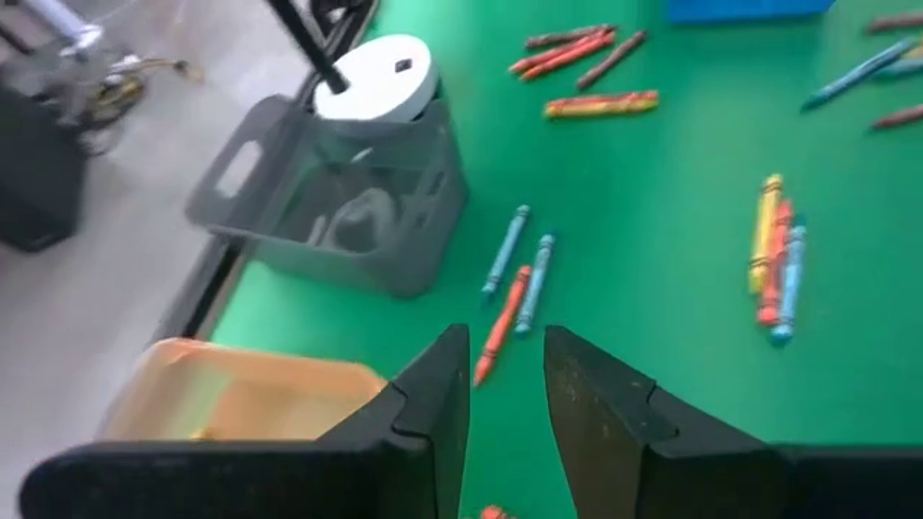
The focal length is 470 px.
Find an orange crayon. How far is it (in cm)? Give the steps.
Position in the image: (496, 325)
Edge pixels: (476, 383), (528, 268)
Span in the image = sqrt((528 - 476)**2 + (383 - 268)**2) = 126 px
Physical span ~ 9.0 cm
Depth = focal length * physical span / span in the image = 470 * 9.0 / 126 = 33.6 cm
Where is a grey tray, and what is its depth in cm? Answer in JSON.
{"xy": [346, 216], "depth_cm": 42.6}
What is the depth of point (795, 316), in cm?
28.4
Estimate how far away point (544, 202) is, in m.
0.376
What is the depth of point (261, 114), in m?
0.409
